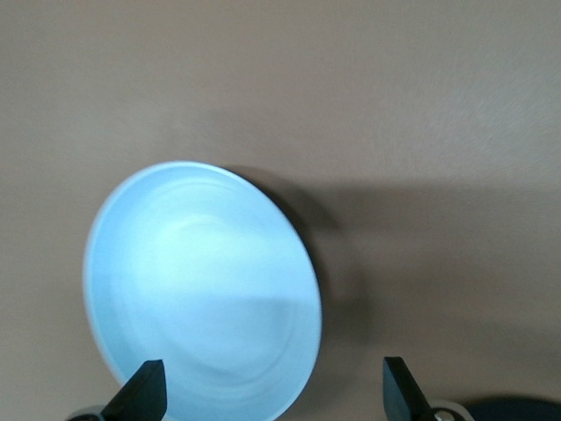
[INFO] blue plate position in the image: <202, 296>
